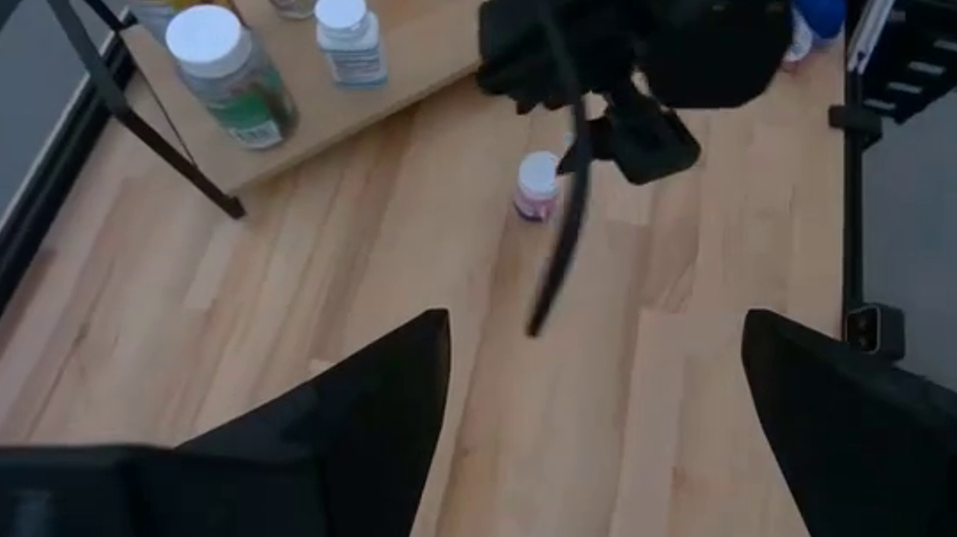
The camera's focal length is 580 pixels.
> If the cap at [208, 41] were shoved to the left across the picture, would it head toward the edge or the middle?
the edge
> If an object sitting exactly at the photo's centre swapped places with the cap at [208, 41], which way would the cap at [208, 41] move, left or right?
right
